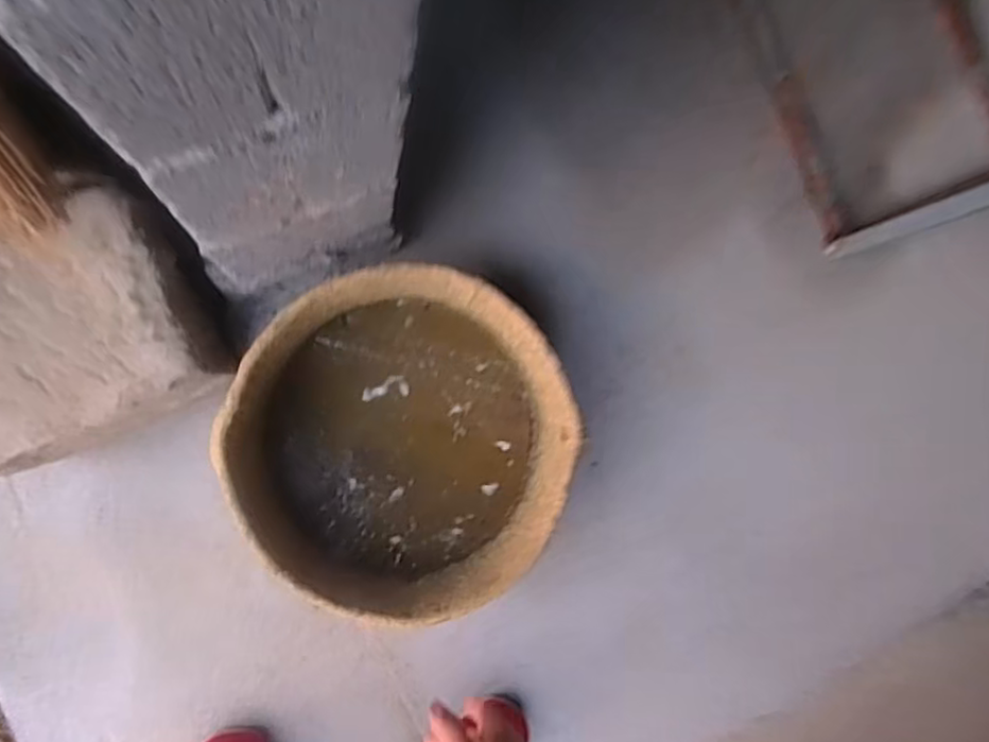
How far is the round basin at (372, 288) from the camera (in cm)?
81.7
